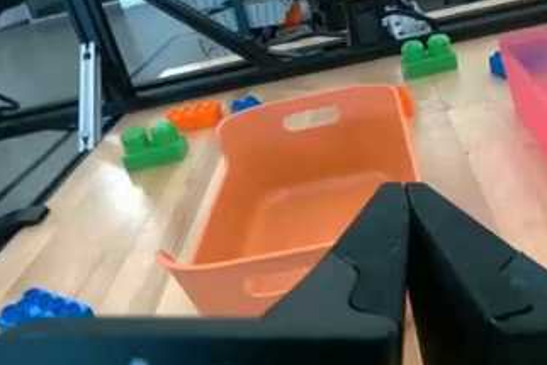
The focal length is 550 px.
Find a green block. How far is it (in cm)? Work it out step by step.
Position in the image: (432, 58)
Edge pixels: (404, 61), (452, 50)
Size in pixels = √((452 − 404)² + (61 − 50)²) = 49 px
Real size ≈ 5.7 cm
Distance from the camera = focal length × real size ÷ size in pixels = 550 × 5.7 ÷ 49 = 64.0 cm
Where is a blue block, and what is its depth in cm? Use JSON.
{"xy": [43, 304], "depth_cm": 36.6}
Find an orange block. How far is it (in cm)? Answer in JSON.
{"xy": [194, 116], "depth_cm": 64.9}
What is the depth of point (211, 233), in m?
0.353
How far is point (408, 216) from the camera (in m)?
0.088
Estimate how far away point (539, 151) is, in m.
0.441
